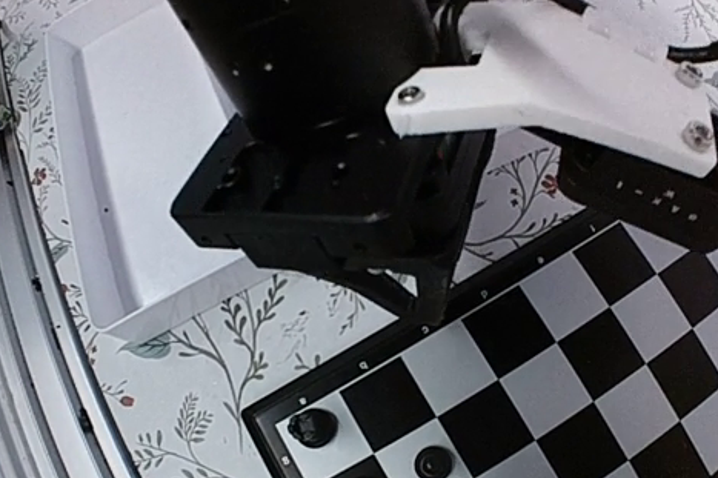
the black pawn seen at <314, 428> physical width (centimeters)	2.1
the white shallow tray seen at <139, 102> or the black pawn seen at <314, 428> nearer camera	black pawn
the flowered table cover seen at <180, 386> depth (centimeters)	25.6
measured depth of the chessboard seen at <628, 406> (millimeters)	214
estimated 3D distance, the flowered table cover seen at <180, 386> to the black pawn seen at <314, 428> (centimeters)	8.2
